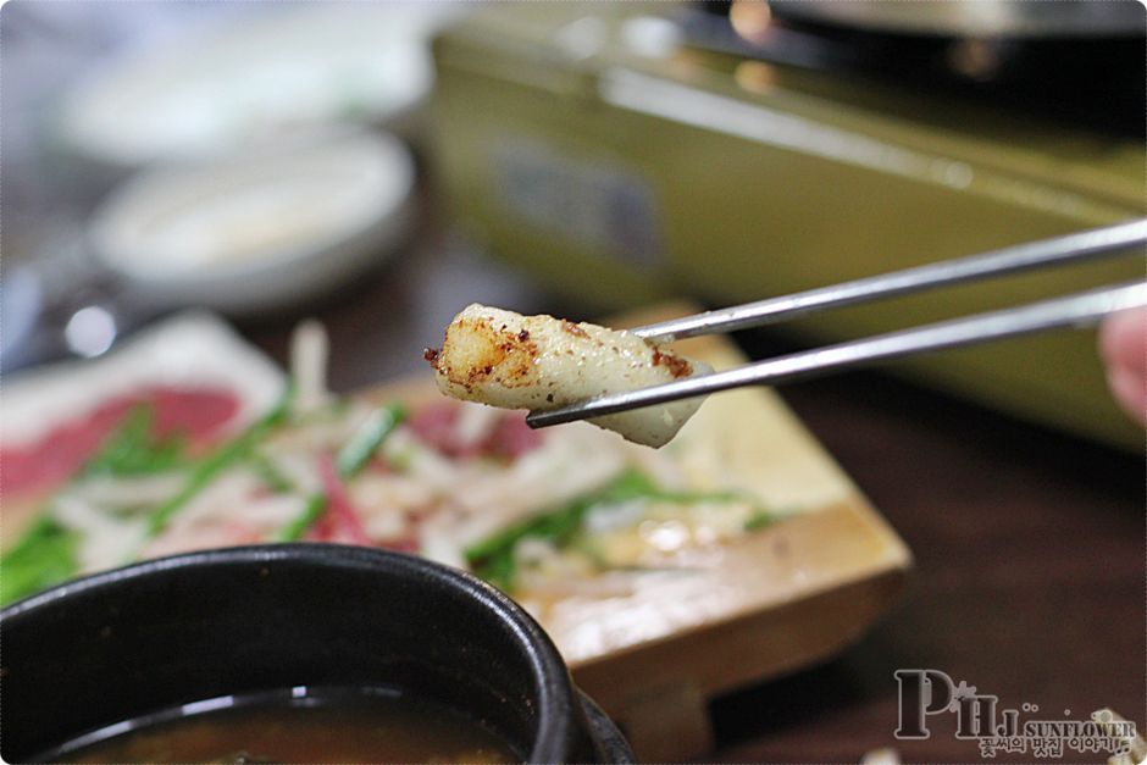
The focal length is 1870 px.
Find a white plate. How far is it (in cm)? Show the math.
Position in the image: (256, 223)
Endpoints: (98, 255), (410, 192)
Span in pixels = √((410 - 98)² + (255 - 192)²) = 318 px
Real span ≈ 13.5 cm
Distance = focal length × real span / span in pixels = 1870 × 13.5 / 318 = 79.4 cm
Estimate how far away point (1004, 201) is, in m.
0.510
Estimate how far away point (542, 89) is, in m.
0.641
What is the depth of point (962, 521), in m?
0.534
